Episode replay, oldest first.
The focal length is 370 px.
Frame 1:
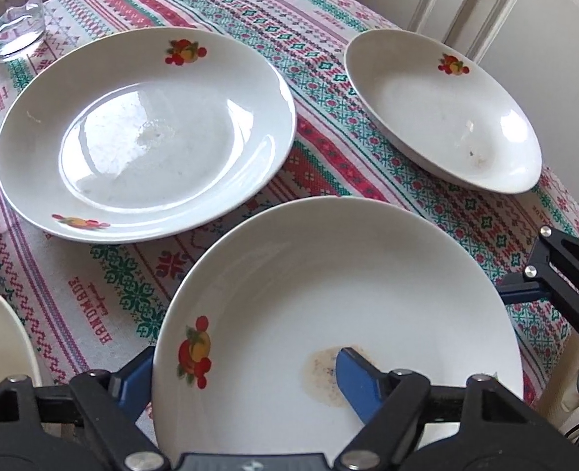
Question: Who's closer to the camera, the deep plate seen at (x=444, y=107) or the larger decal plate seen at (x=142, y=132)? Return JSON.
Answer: {"result": "larger decal plate"}

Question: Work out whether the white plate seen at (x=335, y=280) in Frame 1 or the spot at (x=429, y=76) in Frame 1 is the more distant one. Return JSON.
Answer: {"result": "spot at (x=429, y=76) in Frame 1"}

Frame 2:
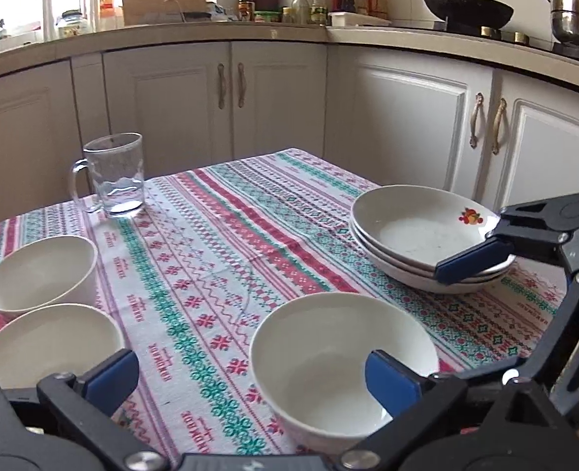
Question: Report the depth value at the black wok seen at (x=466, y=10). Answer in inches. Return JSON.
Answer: {"result_in": 33.4}

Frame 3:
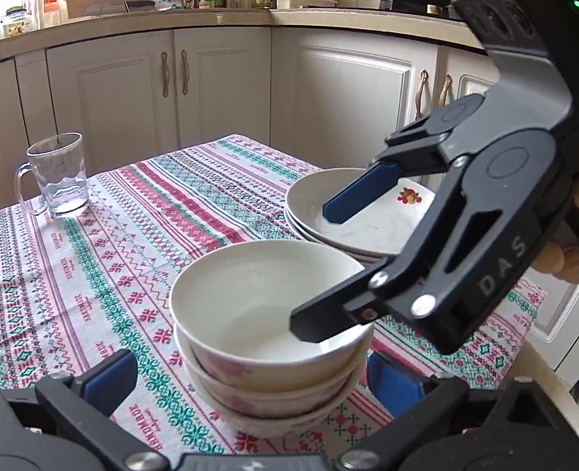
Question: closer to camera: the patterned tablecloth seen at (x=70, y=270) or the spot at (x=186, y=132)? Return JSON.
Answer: {"result": "patterned tablecloth seen at (x=70, y=270)"}

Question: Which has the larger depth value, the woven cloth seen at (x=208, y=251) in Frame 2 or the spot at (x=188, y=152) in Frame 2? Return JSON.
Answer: {"result": "spot at (x=188, y=152) in Frame 2"}

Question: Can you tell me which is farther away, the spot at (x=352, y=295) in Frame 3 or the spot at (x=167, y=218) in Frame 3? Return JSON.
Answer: {"result": "spot at (x=167, y=218) in Frame 3"}

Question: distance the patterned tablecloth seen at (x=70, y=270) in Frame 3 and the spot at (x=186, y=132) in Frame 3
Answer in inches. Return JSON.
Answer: {"result_in": 34.8}

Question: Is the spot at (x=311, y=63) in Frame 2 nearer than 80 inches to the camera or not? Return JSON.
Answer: {"result": true}

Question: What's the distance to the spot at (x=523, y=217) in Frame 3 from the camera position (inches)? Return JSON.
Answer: {"result_in": 3.5}

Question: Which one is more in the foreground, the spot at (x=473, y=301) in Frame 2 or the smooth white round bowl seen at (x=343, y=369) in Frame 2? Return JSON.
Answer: {"result": "smooth white round bowl seen at (x=343, y=369) in Frame 2"}

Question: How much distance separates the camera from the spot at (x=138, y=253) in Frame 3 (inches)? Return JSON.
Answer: {"result_in": 14.4}

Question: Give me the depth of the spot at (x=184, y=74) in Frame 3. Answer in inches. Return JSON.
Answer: {"result_in": 40.7}

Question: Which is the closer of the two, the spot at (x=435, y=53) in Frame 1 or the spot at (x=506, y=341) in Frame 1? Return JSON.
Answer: {"result": "spot at (x=506, y=341) in Frame 1"}

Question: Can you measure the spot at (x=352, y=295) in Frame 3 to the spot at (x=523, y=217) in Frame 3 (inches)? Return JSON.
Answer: {"result_in": 2.7}

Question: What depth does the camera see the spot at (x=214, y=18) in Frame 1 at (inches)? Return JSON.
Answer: {"result_in": 11.9}

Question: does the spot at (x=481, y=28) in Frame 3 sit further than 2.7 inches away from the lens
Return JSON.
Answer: {"result": true}

